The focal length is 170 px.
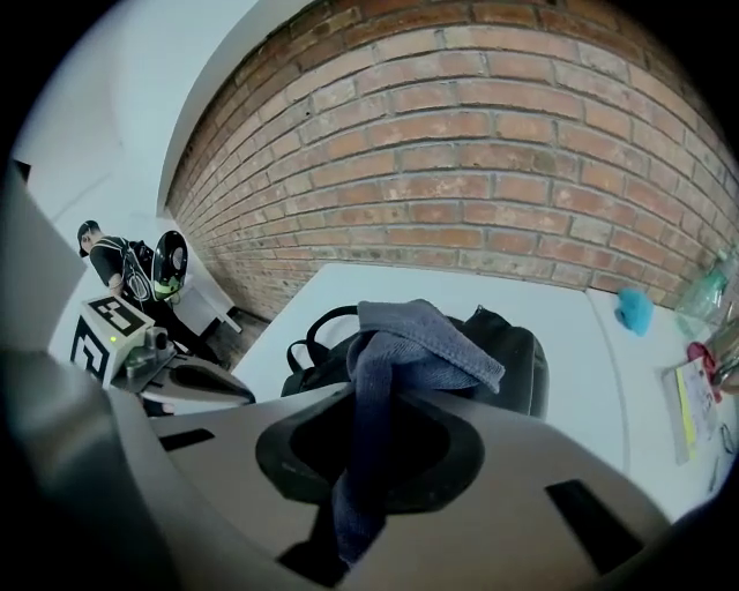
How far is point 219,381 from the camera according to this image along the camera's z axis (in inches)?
5.43

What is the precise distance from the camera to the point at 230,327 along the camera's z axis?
1727mm

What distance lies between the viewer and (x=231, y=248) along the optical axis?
89.7 centimetres

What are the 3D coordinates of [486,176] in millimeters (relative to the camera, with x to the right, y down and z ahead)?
(224, -233, 262)

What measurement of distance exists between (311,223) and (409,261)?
1.106ft

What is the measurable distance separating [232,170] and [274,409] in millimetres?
839

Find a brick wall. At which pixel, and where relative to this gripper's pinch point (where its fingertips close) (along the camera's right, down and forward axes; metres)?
(485, 151), offset (0.219, -0.321, 0.126)

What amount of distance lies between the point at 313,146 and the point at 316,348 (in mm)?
482

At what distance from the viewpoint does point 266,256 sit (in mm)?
781

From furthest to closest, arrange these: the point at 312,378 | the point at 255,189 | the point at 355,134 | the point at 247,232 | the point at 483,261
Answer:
1. the point at 247,232
2. the point at 255,189
3. the point at 483,261
4. the point at 355,134
5. the point at 312,378

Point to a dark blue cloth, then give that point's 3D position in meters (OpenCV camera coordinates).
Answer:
(410, 341), at (0.024, 0.028, 0.105)

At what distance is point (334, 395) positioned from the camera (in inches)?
3.31

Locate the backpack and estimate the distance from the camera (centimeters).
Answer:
(508, 348), 14.0 centimeters

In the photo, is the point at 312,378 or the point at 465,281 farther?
the point at 465,281

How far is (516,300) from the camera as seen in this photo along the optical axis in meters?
0.33

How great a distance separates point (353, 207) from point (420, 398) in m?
0.46

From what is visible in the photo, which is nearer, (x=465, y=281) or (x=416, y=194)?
(x=416, y=194)

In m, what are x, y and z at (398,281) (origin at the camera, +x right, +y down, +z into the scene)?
(0.074, -0.040, 0.462)

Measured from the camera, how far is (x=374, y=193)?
15.12 inches

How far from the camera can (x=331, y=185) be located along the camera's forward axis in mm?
408
